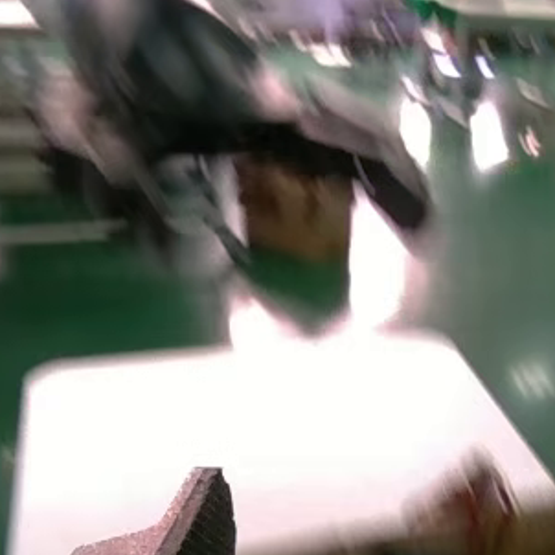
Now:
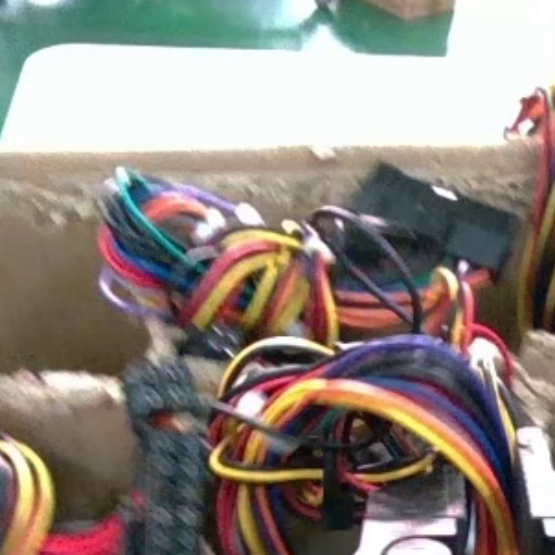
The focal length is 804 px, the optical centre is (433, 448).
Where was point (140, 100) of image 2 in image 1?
[129, 415]
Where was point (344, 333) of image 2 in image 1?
out of view
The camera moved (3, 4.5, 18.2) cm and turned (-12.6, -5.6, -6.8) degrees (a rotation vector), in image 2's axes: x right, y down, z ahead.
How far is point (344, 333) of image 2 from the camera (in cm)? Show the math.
In image 1: out of view, so can't triangulate
Depth ≈ 22.5 cm
